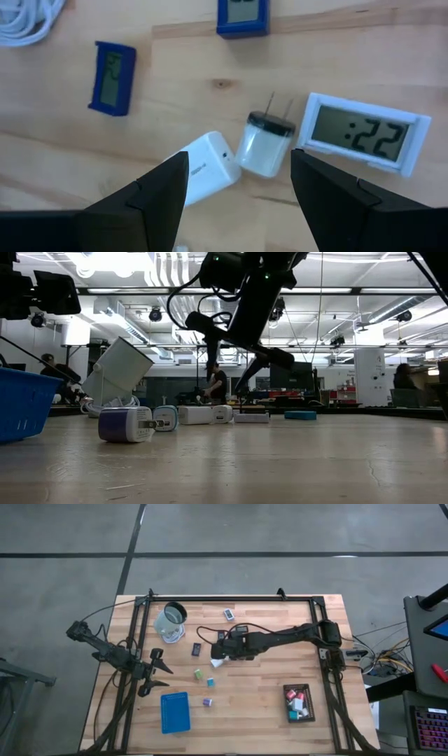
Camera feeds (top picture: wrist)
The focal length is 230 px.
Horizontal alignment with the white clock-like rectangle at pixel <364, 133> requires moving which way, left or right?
right
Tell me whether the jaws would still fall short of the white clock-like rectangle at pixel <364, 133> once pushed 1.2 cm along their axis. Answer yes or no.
yes
